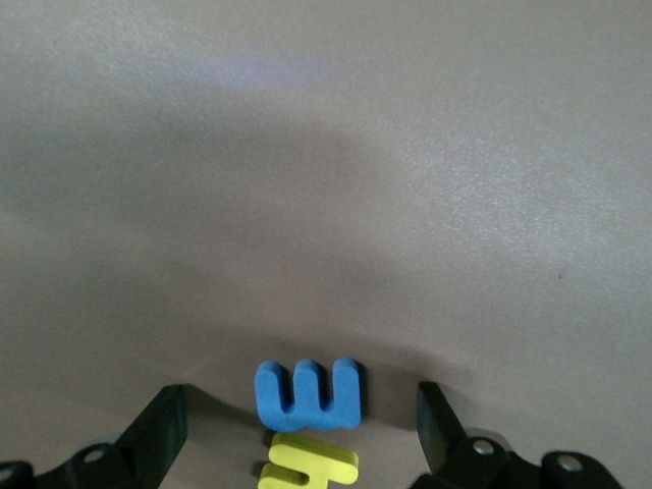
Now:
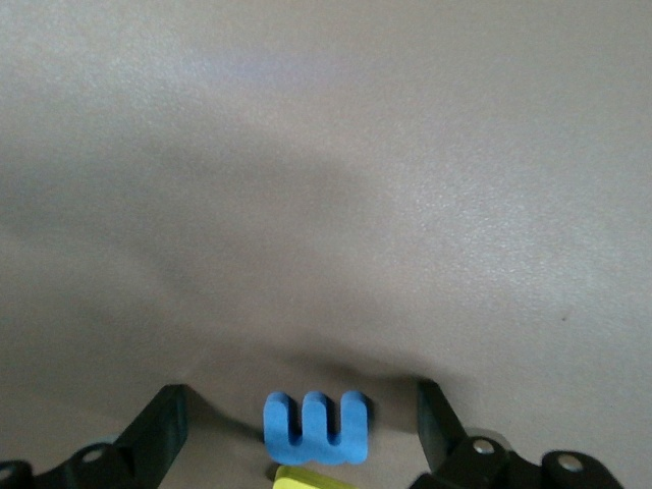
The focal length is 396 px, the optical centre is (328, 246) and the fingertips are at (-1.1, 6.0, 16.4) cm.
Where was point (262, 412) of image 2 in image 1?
[254, 384]
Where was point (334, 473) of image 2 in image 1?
[329, 438]
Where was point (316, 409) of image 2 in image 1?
[308, 376]
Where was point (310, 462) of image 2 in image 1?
[303, 428]
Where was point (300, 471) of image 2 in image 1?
[294, 437]
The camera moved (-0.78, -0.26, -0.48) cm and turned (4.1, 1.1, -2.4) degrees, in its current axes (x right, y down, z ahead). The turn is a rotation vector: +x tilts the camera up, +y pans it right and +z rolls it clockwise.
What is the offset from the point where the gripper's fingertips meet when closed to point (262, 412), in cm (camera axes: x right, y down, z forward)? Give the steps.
Same point in image 1: (254, 384)
Lens distortion: small
Without the rotation = (254, 384) rotated by (-4.1, -1.1, 2.4) degrees = (237, 414)
Shift in x = 237 − 262 = -25 px
Pixels from centre = 237 − 328 = -91 px
Depth = (focal length × move right − pixels from centre × move ahead) / shift = (396 × (-0.78) − (-91) × (-0.48)) / (-25) = (-308.88 − 43.68) / (-25) = -352.56 / (-25) = 14.1 cm
Right of the camera = (x − centre x) × depth / focal length = (262 − 328) × 14.1 / 396 = -2.4 cm
Down from the camera = (y − centre y) × depth / focal length = (412 − 246) × 14.1 / 396 = 5.9 cm
Offset = (right, down, depth) − fingertips = (-2.4, 5.9, 14.1) − (-1.1, 6.0, 16.4) = (-1.3, -0.1, -2.3) cm
Between the fingers? yes
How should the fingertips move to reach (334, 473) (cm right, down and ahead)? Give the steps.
Same point in image 1: (329, 438)
Lens distortion: small
Without the rotation = (329, 438) rotated by (-4.1, -1.1, 2.4) degrees = (312, 474)
Shift in x = 312 − 334 = -22 px
Pixels from centre = 312 − 328 = -16 px
Depth = (focal length × move right − pixels from centre × move ahead) / shift = (396 × (-0.78) − (-16) × (-0.48)) / (-22) = (-308.88 − 7.68) / (-22) = -316.56 / (-22) = 14.4 cm
Right of the camera = (x − centre x) × depth / focal length = (334 − 328) × 14.4 / 396 = 0.2 cm
Down from the camera = (y − centre y) × depth / focal length = (473 − 246) × 14.4 / 396 = 8.3 cm
Offset = (right, down, depth) − fingertips = (0.2, 8.3, 14.4) − (-1.1, 6.0, 16.4) = (1.3, 2.3, -2.0) cm
Between the fingers? no
